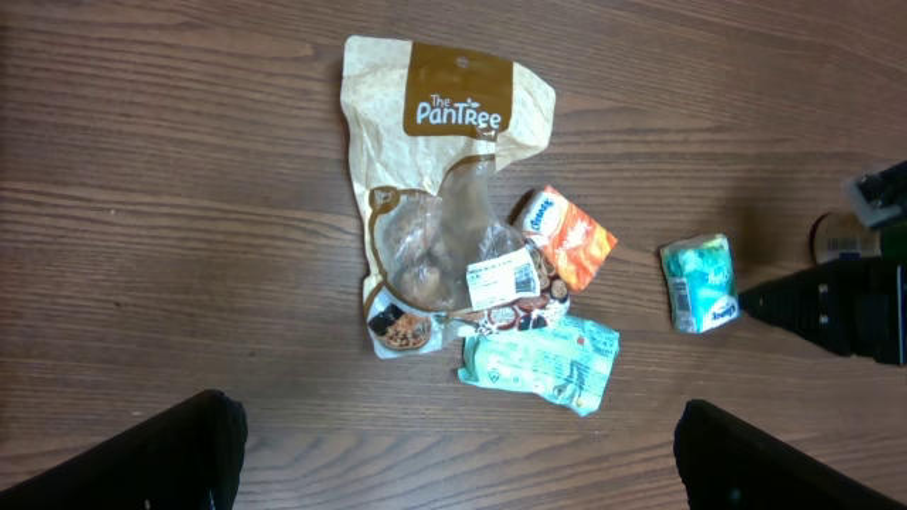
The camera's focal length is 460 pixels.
Would sliding the light-green packet at [549, 361] leftward in the image start closing the horizontal gap to the teal wrapper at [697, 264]?
=> No
Pulling a blind down over this picture from the top, which disappears first: the teal wrapper or the light-green packet at [549, 361]?
=> The teal wrapper
When swapping the light-green packet at [549, 361] and the teal wrapper, which object travels toward the right of the frame: the teal wrapper or the light-green packet at [549, 361]?
=> The light-green packet
Camera's-eye view: which sideways move, left or right, would carry the gripper clear of the orange packet at [574, 241]?
=> Left
